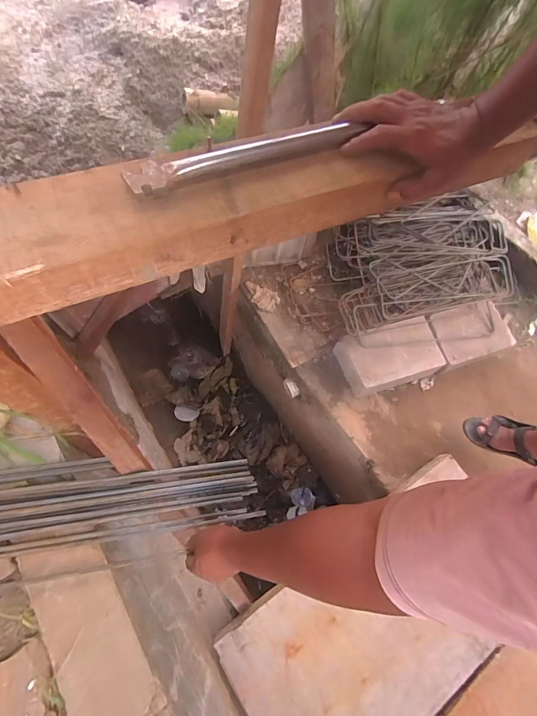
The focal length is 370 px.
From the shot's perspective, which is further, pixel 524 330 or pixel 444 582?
pixel 524 330

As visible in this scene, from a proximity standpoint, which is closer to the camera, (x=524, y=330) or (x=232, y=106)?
(x=232, y=106)

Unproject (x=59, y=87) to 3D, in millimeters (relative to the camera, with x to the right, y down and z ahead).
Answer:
(-579, -751, 1014)

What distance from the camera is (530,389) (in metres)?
1.279

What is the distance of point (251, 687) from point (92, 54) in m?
1.737

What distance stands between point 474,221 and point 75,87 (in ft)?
4.495

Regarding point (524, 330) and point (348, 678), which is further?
point (524, 330)

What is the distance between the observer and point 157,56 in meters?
1.056

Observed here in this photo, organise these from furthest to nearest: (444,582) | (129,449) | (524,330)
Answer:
(524,330) → (129,449) → (444,582)

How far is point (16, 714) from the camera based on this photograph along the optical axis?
50.1cm

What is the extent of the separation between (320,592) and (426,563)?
0.151 m

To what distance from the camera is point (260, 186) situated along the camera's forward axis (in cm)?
37.3

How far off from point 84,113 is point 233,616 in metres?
1.430

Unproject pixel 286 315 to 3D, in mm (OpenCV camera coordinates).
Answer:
(69, -160, 1368)

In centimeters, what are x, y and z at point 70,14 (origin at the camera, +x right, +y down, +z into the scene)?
(-58.8, -101.9, 108.5)

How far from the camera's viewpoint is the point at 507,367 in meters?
1.319

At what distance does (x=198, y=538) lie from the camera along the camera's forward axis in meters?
0.537

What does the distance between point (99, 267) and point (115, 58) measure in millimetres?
1119

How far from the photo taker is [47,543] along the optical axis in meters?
0.569

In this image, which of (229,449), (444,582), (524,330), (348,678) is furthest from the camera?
(229,449)

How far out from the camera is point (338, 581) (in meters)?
0.350

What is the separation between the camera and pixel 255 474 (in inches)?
63.16

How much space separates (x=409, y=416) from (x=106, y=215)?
1169mm
